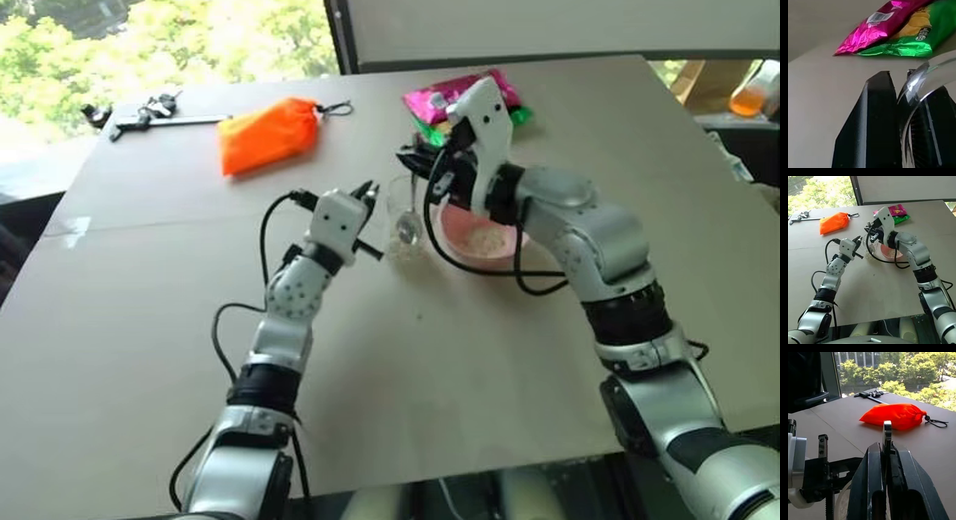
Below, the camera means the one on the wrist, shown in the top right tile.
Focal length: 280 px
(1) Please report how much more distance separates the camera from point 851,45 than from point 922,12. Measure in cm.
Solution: 6.4 centimeters.
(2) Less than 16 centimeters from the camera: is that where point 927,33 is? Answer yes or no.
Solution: No.
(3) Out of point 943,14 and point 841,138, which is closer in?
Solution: Point 841,138.
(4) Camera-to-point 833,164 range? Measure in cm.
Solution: 6.4 centimeters.
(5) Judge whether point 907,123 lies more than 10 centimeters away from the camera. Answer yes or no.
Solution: No.
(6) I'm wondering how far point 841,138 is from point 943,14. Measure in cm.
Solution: 33.8 centimeters.
